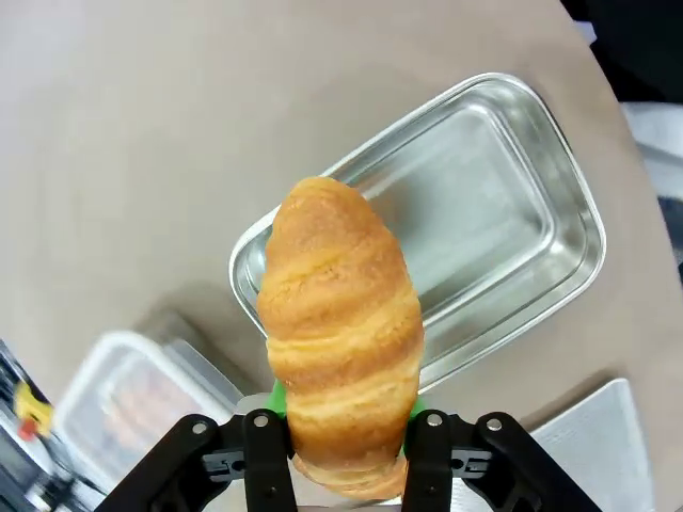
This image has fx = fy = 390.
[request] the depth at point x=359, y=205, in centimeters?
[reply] 10.7 cm
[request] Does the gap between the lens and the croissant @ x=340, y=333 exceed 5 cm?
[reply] yes
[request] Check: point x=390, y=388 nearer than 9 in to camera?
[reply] yes
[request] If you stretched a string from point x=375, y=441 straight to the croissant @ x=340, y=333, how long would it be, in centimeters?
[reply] 3.4 cm
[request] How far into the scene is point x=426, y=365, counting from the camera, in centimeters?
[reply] 22.1 cm
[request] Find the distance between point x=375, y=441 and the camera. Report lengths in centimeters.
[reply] 10.2 cm
